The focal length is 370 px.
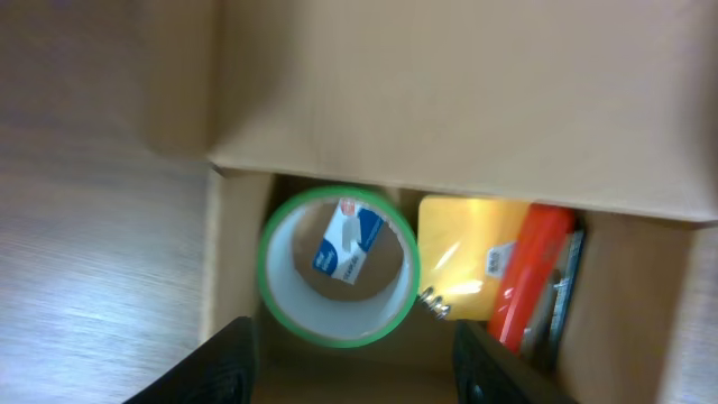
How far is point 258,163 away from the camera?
0.143 meters

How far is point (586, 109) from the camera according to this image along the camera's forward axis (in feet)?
0.433

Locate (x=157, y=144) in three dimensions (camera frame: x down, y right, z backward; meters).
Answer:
(-0.039, -0.136, -0.249)

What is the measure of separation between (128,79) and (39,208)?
117 mm

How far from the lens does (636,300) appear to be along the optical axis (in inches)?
6.33

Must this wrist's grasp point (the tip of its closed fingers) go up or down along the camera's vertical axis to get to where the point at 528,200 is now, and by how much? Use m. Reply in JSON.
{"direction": "up", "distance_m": 0.035}

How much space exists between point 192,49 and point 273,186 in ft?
0.370

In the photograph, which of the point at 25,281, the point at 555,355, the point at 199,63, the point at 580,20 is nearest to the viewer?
the point at 580,20

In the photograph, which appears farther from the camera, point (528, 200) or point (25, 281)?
point (25, 281)

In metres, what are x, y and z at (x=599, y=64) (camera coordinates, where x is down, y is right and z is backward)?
(-0.049, 0.088, -0.130)

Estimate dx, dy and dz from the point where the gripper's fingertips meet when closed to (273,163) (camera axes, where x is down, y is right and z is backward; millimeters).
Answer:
(-50, -32, -48)

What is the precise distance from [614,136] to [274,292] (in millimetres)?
173

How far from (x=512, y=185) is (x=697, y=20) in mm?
82

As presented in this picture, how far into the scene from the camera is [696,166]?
131mm

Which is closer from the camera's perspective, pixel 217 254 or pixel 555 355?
pixel 217 254

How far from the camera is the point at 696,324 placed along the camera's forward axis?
5.36 inches

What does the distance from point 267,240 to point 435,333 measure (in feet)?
0.431

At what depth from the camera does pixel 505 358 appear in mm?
71

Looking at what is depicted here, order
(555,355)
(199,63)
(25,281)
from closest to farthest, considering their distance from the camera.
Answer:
1. (555,355)
2. (199,63)
3. (25,281)

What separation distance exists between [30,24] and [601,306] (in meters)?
0.392

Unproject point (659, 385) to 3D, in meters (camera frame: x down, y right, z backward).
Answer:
(0.074, 0.122, -0.145)

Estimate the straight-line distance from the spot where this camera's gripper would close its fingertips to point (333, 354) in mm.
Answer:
177

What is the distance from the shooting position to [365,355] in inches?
9.97

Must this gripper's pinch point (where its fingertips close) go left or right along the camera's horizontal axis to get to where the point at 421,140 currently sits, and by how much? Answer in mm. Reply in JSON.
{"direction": "right", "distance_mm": 25}

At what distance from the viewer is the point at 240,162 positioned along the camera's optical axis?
0.144 meters

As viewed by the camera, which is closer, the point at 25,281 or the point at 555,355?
the point at 555,355

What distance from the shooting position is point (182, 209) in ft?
0.831
